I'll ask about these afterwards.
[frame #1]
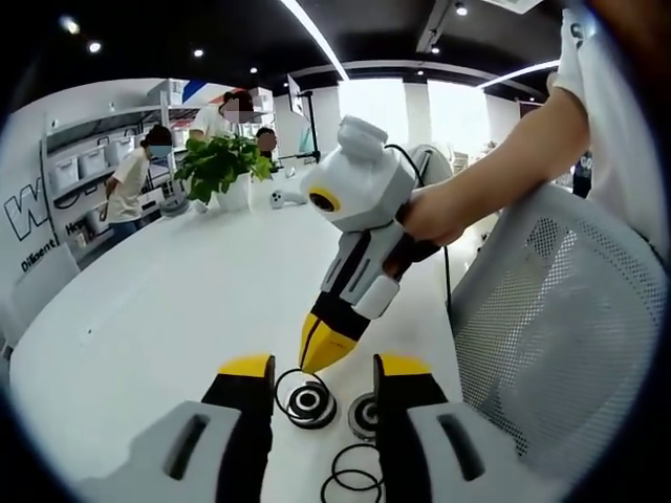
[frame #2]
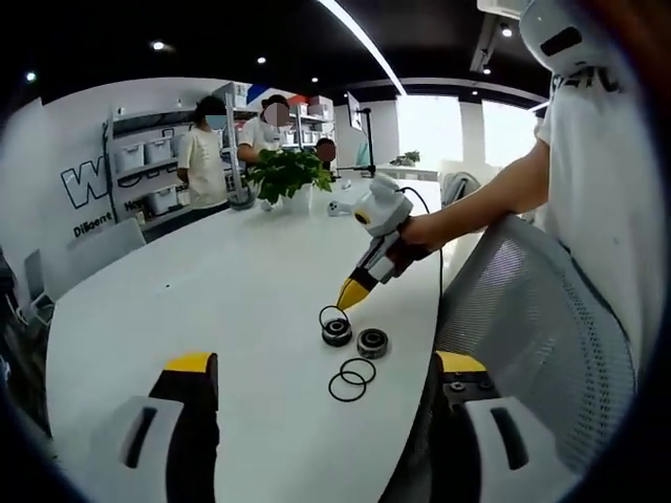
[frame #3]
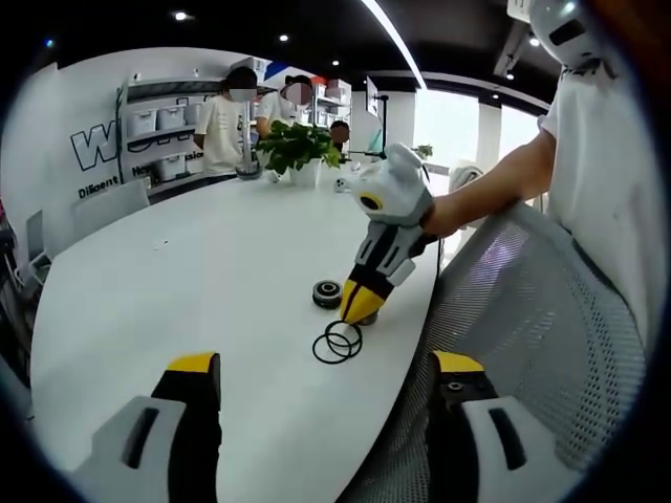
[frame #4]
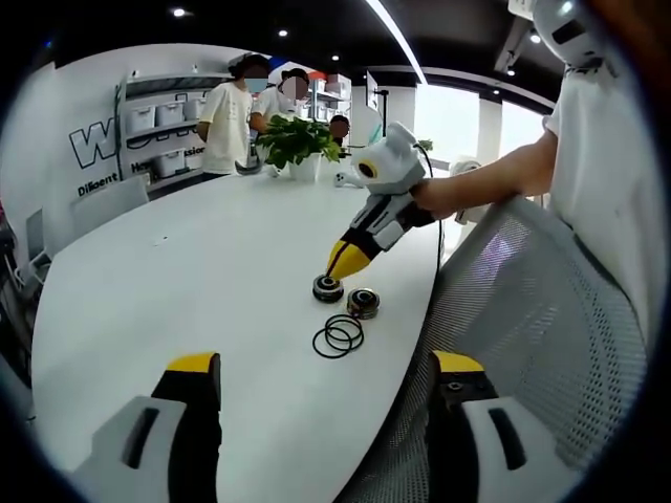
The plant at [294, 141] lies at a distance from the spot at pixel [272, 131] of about 12.5 centimetres.
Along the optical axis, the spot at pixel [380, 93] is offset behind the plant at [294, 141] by 91.3 centimetres.
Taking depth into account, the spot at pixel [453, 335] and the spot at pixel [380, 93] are 229.5 centimetres apart.
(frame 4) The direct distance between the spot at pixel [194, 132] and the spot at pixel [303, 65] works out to 265.3 centimetres.
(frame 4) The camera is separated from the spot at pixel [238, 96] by 108.3 centimetres.
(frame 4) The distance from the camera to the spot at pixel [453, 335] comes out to 22.9 centimetres.
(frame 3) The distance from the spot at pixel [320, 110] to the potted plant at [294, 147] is 385.5 centimetres.
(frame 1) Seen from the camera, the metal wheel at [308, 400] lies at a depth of 14.9 centimetres.
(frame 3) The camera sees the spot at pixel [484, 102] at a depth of 348.6 centimetres.
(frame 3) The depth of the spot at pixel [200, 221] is 57.5 centimetres.
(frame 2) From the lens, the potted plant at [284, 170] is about 84.1 centimetres away.
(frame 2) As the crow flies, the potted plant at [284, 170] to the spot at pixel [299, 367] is 77.2 centimetres.
